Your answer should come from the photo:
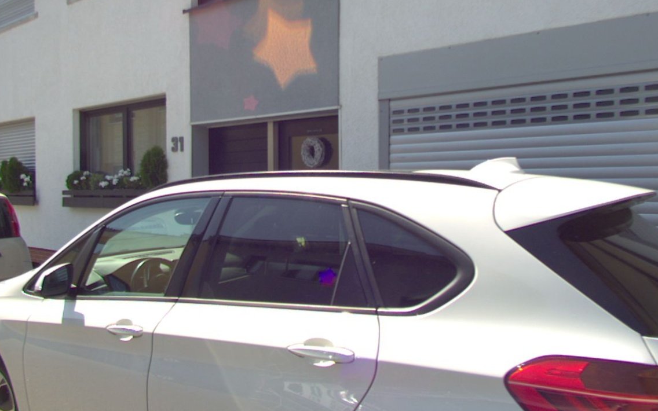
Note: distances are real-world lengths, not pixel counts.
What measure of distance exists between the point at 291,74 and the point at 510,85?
2102 millimetres

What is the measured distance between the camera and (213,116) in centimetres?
620

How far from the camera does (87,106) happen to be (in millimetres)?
7783

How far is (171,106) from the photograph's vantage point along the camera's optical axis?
7.48 meters

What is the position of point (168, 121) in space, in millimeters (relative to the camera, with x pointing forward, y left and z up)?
(6692, 1908, 969)

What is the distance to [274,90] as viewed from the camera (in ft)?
18.6

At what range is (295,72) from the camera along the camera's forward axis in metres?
5.49

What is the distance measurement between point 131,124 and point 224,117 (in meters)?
2.02

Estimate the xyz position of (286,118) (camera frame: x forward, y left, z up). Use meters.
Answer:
(5.93, 0.45, 0.87)

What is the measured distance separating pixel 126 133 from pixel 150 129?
52cm

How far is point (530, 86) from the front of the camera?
4.24m

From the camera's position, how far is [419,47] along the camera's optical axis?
185 inches

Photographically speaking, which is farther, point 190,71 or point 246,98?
point 190,71

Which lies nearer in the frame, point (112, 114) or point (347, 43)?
point (347, 43)

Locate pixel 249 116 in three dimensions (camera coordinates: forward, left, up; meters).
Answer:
(5.91, 0.83, 0.90)

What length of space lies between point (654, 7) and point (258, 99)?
3426mm

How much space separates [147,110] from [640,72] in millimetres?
6014

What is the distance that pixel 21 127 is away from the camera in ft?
30.3

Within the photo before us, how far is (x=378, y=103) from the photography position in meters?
4.99

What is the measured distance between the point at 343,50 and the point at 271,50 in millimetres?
903

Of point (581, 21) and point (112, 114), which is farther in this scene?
point (112, 114)

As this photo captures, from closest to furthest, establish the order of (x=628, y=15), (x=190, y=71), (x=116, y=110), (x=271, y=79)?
(x=628, y=15)
(x=271, y=79)
(x=190, y=71)
(x=116, y=110)

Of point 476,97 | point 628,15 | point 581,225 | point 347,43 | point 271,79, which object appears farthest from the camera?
point 271,79
